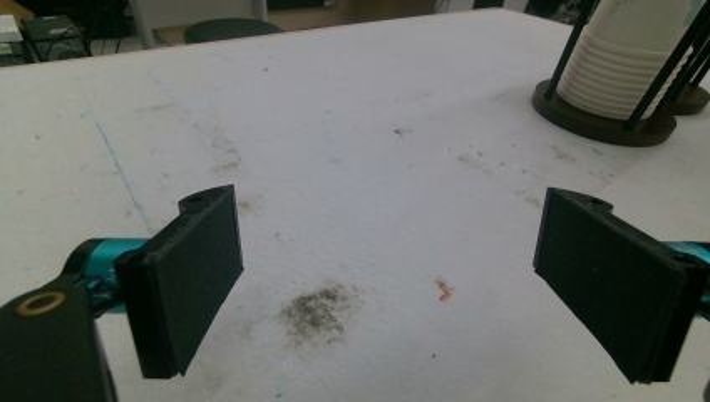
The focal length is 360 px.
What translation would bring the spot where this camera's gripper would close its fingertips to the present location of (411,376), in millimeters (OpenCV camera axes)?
(8, 51, 7)

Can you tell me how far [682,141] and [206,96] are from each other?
15.35 inches

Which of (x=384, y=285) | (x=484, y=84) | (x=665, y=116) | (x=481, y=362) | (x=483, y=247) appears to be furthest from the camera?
(x=484, y=84)

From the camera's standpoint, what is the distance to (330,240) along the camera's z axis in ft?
0.553

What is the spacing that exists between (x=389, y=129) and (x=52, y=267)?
0.206 metres

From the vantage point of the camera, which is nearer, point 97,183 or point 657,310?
point 657,310

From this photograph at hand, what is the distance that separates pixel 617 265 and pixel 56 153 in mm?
266

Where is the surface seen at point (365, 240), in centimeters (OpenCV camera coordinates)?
(0.6, 1.9, 17.0)

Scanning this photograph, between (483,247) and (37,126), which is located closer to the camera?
(483,247)

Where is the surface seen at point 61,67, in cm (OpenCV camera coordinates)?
(-25.5, -11.6, 31.4)

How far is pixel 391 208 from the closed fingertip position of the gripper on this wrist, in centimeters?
8.0

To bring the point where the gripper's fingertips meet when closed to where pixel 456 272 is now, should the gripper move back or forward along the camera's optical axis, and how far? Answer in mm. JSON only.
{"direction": "forward", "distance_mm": 46}

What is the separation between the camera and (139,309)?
62 millimetres

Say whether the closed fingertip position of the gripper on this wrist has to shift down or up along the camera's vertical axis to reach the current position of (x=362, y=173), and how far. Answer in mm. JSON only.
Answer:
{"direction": "up", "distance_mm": 23}

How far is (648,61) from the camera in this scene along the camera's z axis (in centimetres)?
24.6

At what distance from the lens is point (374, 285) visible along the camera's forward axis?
0.489 ft

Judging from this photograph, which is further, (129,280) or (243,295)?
(243,295)

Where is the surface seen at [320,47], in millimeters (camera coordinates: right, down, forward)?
(-38, -180, 427)

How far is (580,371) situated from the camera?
4.96 inches

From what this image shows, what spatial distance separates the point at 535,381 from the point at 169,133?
24.0 centimetres

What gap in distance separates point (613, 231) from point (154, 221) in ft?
0.571

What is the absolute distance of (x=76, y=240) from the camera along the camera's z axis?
15.5 centimetres

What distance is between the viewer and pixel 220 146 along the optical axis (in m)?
0.228

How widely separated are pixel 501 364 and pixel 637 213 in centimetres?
14.7

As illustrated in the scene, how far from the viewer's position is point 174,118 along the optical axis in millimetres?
255

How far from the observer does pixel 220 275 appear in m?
0.084

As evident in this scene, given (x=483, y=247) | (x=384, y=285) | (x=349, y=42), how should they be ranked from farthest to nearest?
1. (x=349, y=42)
2. (x=483, y=247)
3. (x=384, y=285)
